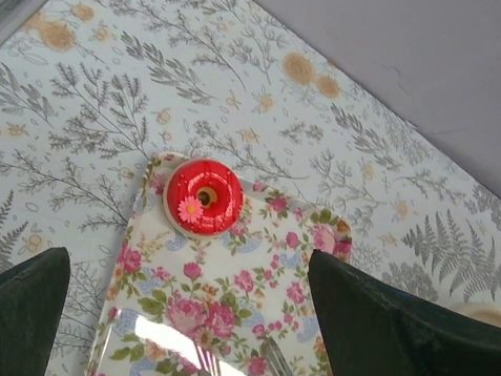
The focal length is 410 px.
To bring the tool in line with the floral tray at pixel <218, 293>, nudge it right.
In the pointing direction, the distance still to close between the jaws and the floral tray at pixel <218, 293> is 9 cm.
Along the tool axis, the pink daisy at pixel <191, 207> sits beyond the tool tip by 13 cm.
